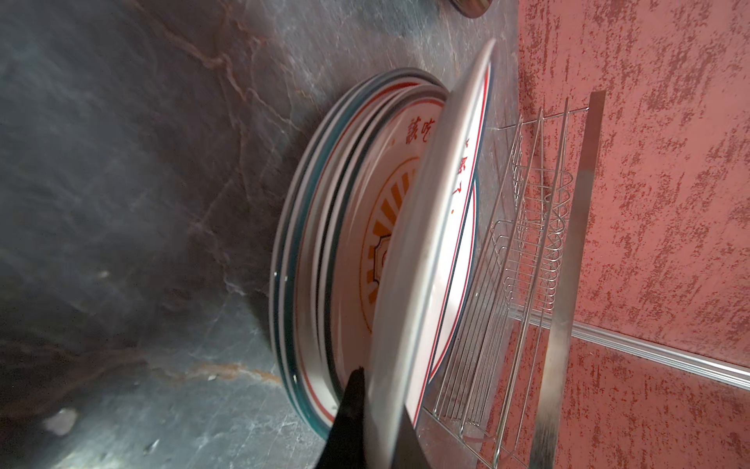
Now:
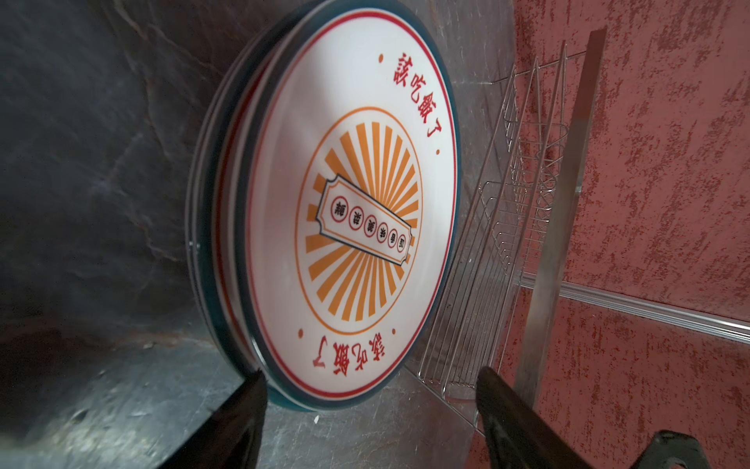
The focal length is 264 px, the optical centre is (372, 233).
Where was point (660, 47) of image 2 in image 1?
[649, 107]
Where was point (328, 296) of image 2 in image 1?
moved
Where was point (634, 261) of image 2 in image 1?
[630, 300]
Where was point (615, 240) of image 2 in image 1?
[611, 279]
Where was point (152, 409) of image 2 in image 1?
[208, 442]
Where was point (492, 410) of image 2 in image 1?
on the gripper
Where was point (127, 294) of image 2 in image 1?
[202, 327]
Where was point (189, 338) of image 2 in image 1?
[245, 370]
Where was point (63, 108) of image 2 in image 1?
[179, 160]
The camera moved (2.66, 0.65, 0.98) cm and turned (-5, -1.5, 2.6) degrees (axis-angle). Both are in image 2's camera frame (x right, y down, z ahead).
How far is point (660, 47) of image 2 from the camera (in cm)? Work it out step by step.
Same point in image 1: (649, 107)
Lens distortion: small, but non-square pixels can throw off triangulation
Depth by eye ~ 36.0 cm
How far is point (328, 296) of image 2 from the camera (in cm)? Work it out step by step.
Same point in image 1: it moved, so can't triangulate
Depth by eye ~ 12.6 cm
